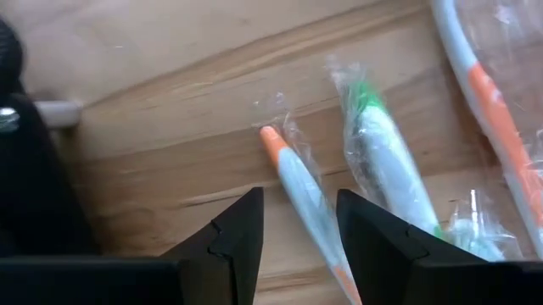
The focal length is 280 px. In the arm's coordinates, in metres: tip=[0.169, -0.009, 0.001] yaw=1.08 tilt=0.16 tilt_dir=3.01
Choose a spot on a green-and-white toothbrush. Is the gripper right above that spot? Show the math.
Green-and-white toothbrush: pixel (383, 161)
Where the gripper would land: (299, 203)
Gap right in the image ≈ 0.030 m
Gap up in the image ≈ 0.018 m
Image right, in the arm's axes = (cos(yaw), sin(yaw)) = (cos(1.08), sin(1.08)) = (0.471, 0.882)
Image up, in the arm's axes = (-sin(yaw), cos(yaw)) = (-0.882, 0.471)
Move = gap right · image right + gap up · image up = 0.030 · (0.471, 0.882) + 0.018 · (-0.882, 0.471) = (-0.002, 0.035) m
Target = tip + move = (0.169, -0.009) + (-0.002, 0.035) = (0.167, 0.026) m
Distance to move = √((-0.002)² + 0.035²) = 0.035 m
Lined up (within 0.02 m)? 0.035 ≥ 0.02, so no
